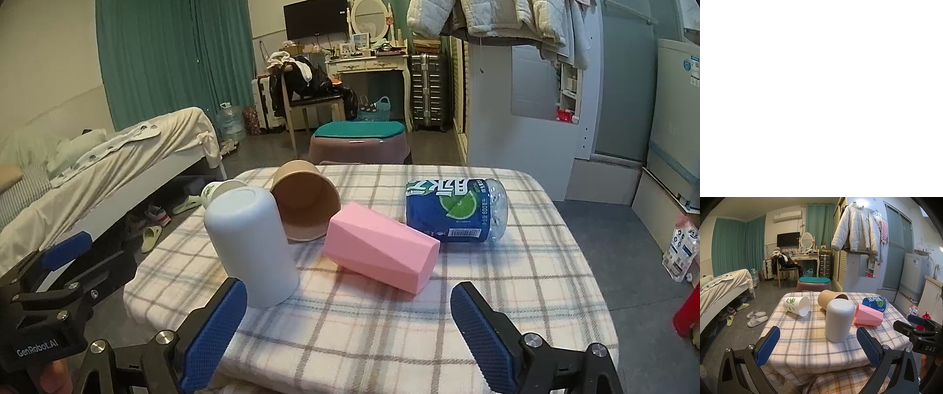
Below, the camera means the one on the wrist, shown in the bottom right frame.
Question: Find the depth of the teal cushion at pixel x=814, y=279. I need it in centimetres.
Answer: 90.5 cm

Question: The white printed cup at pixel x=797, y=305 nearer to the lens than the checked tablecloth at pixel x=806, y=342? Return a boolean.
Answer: False

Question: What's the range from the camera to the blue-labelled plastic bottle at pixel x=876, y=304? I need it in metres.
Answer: 0.308 m

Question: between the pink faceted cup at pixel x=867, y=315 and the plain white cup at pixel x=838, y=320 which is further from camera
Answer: The pink faceted cup

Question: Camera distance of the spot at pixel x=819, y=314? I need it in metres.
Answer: 0.345 m

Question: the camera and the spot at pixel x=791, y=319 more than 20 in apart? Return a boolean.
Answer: False

